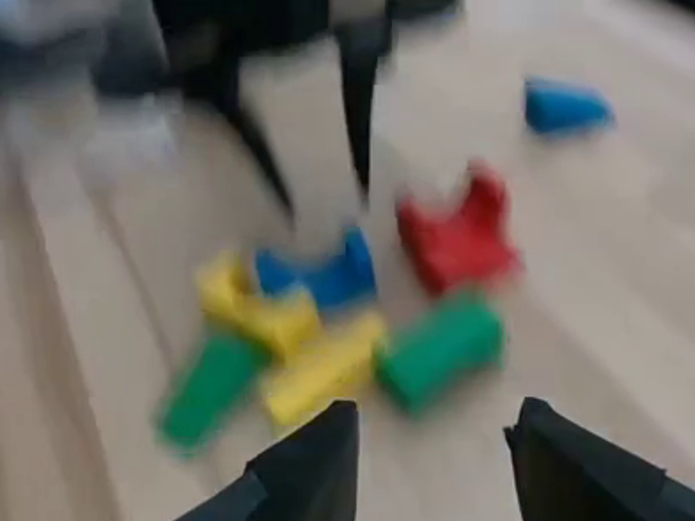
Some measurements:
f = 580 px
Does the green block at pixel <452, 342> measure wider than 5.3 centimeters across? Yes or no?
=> No.
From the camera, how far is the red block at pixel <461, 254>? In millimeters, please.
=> 318 millimeters.
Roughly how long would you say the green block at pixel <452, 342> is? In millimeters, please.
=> 63 millimeters.
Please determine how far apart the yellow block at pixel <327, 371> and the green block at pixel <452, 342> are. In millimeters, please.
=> 63 millimeters.
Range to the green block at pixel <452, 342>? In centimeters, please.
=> 27.0 centimeters.
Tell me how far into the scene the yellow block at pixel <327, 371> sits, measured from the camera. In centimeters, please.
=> 28.3 centimeters.
